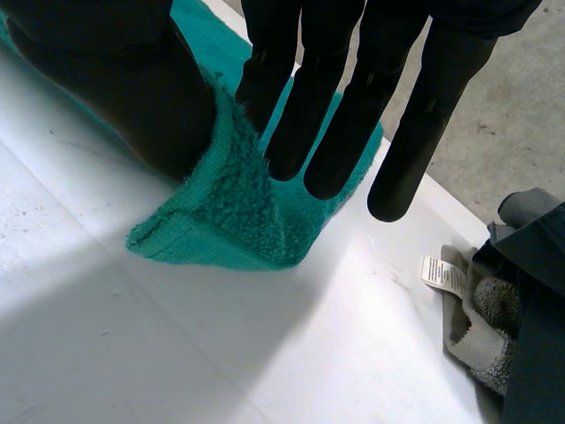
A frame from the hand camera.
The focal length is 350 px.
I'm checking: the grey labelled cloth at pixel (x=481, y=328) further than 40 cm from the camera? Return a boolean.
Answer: false
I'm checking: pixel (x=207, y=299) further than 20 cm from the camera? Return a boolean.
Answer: false
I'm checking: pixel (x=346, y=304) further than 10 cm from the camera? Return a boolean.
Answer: true
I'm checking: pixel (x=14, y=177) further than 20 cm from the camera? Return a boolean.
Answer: false
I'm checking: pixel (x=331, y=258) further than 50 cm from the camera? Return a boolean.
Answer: false
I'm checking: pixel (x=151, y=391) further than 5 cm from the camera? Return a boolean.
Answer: true
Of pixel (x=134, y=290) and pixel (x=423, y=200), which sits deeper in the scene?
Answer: pixel (x=423, y=200)
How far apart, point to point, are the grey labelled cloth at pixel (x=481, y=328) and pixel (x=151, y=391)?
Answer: about 20 cm
